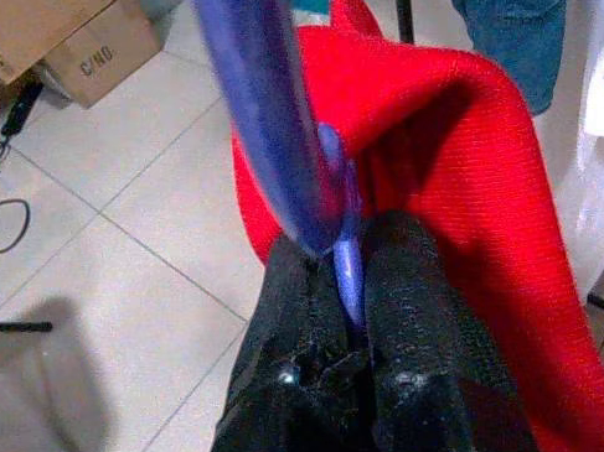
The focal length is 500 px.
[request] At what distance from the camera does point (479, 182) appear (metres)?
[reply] Estimated at 0.095m.
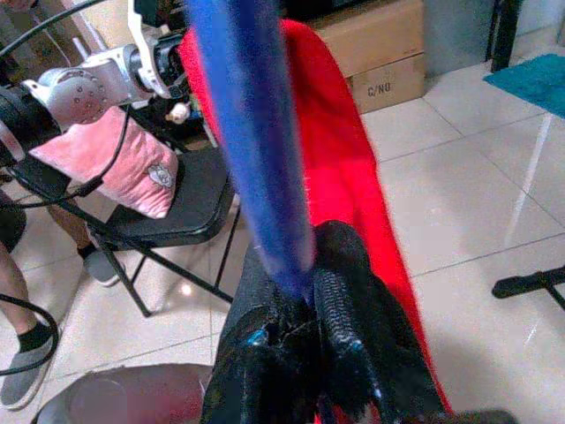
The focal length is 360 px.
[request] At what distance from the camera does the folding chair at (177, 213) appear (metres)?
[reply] Estimated at 0.991m.
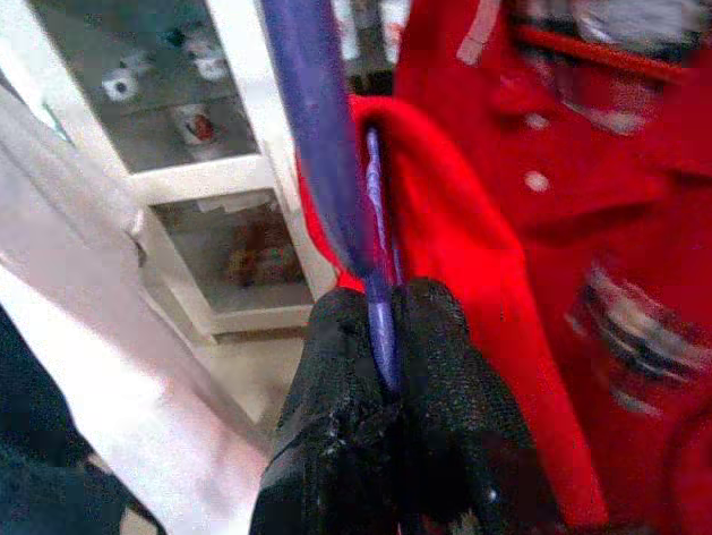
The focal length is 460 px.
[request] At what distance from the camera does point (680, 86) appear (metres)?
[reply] Estimated at 0.184m.
